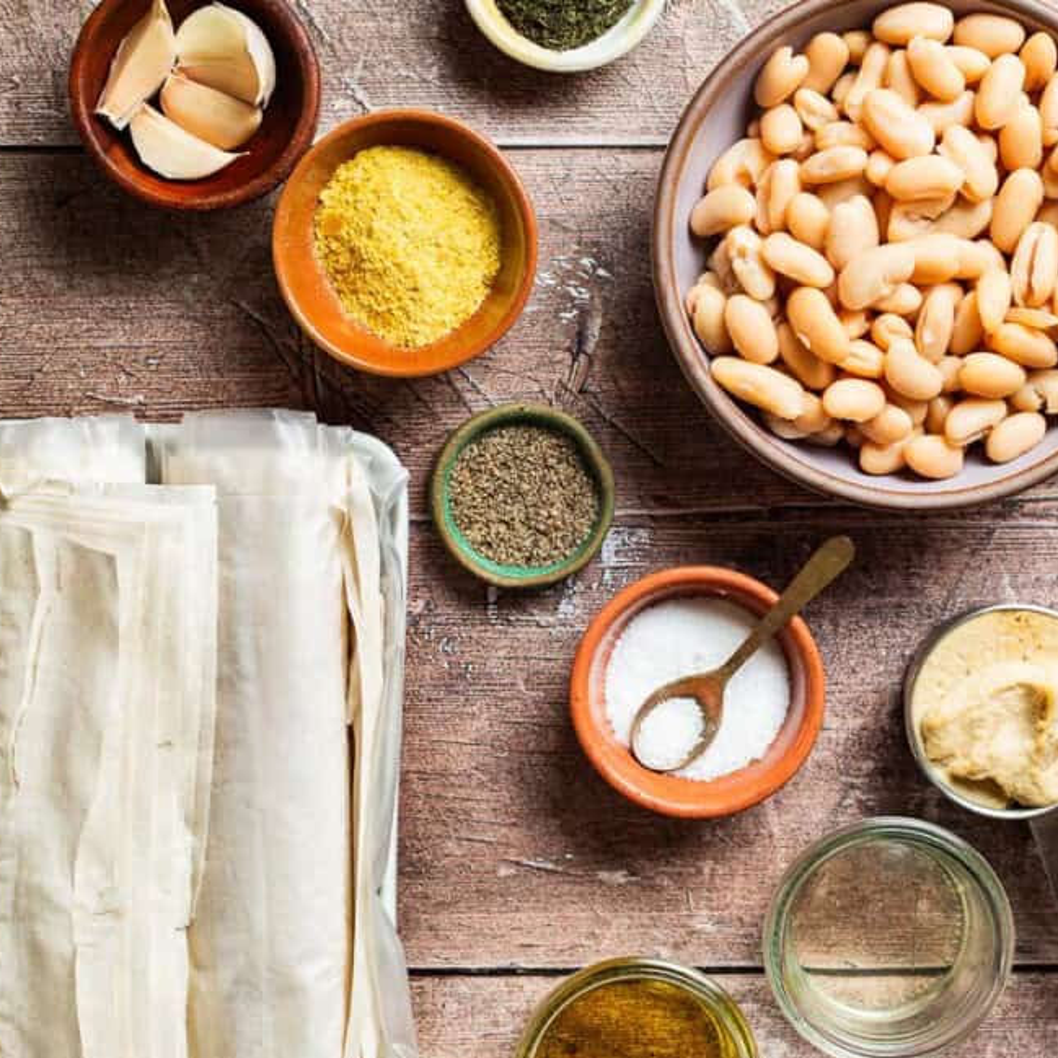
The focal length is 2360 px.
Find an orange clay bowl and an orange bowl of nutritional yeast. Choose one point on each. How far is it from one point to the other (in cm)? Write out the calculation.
Orange clay bowl: pixel (318, 289), depth: about 64.7 cm
Orange bowl of nutritional yeast: pixel (406, 242), depth: about 64.1 cm
Gap in the image plane: about 2.7 cm
Depth gap = 64.7 - 64.1 = 0.6 cm
Straight-line distance = sqrt(gap in the image plane^2 + depth gap^2) = sqrt(2.7^2 + 0.6^2) = 2.8 cm
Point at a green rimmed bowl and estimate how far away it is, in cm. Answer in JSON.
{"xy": [450, 519], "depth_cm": 65.8}
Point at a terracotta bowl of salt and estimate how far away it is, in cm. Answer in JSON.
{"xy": [677, 784], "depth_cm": 65.6}
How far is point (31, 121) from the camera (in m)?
0.665
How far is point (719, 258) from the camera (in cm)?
64.0
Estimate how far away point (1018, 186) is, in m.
0.633
